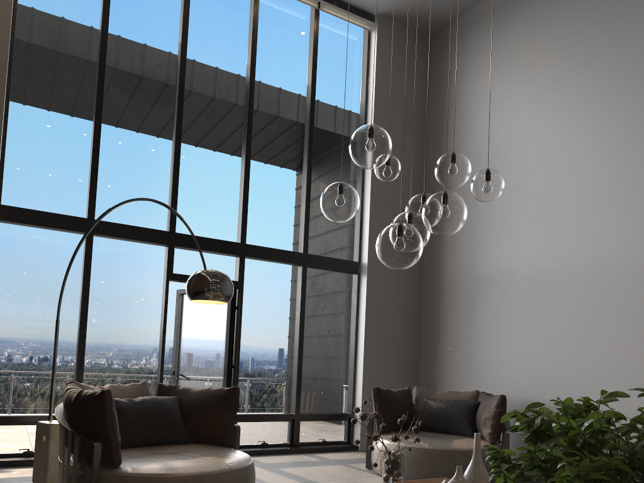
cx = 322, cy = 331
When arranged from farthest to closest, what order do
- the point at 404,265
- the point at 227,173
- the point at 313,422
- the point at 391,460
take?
the point at 313,422, the point at 227,173, the point at 391,460, the point at 404,265

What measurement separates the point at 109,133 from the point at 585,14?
526 centimetres

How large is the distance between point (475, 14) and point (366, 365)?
487 centimetres

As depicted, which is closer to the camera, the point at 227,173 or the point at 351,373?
the point at 227,173

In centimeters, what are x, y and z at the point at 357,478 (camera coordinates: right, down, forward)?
(35, 146, 545)

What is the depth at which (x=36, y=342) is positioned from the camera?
5.59m

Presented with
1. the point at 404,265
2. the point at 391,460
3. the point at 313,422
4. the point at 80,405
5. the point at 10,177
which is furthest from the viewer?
the point at 313,422

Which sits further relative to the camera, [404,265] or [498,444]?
[498,444]

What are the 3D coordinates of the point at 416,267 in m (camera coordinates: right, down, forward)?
(1.33, -0.90, 7.78)

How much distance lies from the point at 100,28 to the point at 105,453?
4.84 meters

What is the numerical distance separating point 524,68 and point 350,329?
380 centimetres

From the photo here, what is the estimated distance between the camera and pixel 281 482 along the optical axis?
5086mm

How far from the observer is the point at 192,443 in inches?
181

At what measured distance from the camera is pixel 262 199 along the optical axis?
690cm

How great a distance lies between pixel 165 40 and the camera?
6340 millimetres

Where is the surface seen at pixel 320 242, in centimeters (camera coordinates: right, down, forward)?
(-2, -118, 731)

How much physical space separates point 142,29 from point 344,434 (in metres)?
5.45

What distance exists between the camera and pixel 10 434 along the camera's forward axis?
5425 millimetres

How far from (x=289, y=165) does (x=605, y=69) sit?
12.0 feet

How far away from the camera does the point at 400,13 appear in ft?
24.8

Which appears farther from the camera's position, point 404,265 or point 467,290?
point 467,290

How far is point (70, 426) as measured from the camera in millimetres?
3646

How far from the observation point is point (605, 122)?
5.56m
